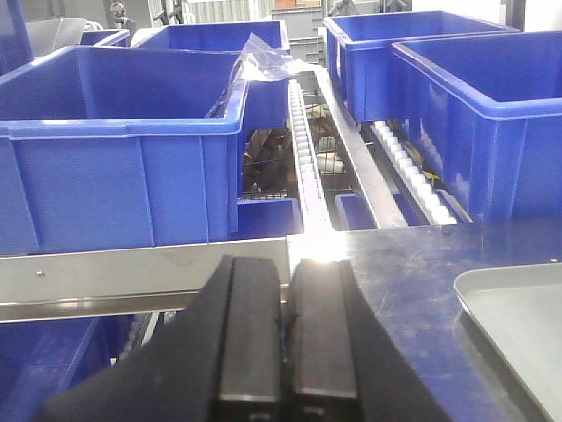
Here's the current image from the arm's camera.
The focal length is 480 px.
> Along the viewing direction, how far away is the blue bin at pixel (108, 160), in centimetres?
About 52.2 cm from the camera.
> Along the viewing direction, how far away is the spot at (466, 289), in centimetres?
About 42.0 cm from the camera.
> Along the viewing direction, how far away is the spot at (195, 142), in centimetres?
About 51.5 cm from the camera.
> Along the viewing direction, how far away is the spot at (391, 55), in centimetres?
About 91.6 cm from the camera.
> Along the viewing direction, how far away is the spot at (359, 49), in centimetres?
About 91.4 cm from the camera.
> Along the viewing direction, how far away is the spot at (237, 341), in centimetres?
About 8.8 cm from the camera.
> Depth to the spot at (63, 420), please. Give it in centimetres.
About 6.2 cm.
